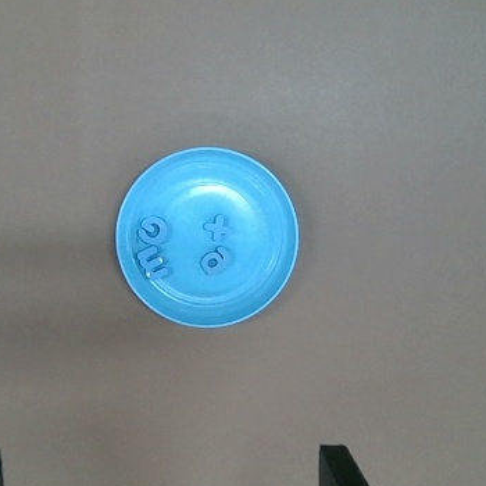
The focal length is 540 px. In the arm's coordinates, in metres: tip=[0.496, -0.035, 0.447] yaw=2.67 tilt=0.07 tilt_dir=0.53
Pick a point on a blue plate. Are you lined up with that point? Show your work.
Blue plate: pixel (207, 227)
Going straight down, the gripper lands at: (198, 243)
Offset right in the image: about 0.010 m
Offset up in the image: about 0.018 m
Image right, in the arm's axes = (cos(yaw), sin(yaw)) = (cos(2.67), sin(2.67)) = (-0.891, 0.454)
Image up, in the arm's axes = (-sin(yaw), cos(yaw)) = (-0.454, -0.891)
Move = offset right * image right + offset up * image up = 0.010 * (-0.891, 0.454) + 0.018 * (-0.454, -0.891) = (-0.017, -0.011) m
Target = tip + move = (0.496, -0.035) + (-0.017, -0.011) = (0.479, -0.046) m
Distance to move = sqrt((-0.017)^2 + (-0.011)^2) = 0.02025 m
Lined up (within 0.02 m)? 0.02025 >= 0.02, so no
